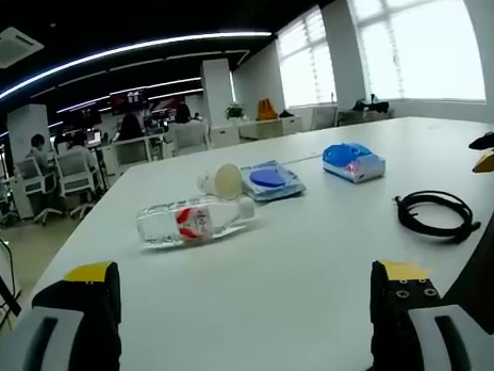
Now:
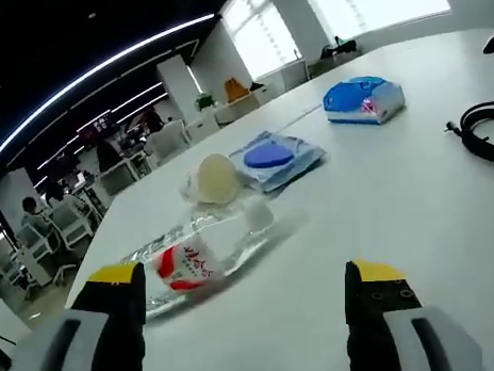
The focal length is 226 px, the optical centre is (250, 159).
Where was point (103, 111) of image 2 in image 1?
[141, 85]
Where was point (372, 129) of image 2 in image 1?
[348, 185]
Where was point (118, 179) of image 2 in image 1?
[132, 152]
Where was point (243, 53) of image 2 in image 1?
[284, 80]
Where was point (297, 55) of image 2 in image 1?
[333, 99]
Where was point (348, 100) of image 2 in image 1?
[341, 158]
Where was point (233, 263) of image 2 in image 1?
[220, 232]
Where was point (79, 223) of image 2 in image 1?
[84, 176]
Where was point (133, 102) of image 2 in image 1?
[168, 86]
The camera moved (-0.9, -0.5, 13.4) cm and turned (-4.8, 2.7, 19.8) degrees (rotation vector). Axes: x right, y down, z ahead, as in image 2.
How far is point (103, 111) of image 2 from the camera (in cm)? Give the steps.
Match in image 1: (141, 85)
Lens distortion: too large to triangulate
Depth ≈ 460.3 cm
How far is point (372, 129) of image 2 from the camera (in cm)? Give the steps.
Match in image 1: (348, 185)
Lens distortion: too large to triangulate
Depth ≈ 32.5 cm
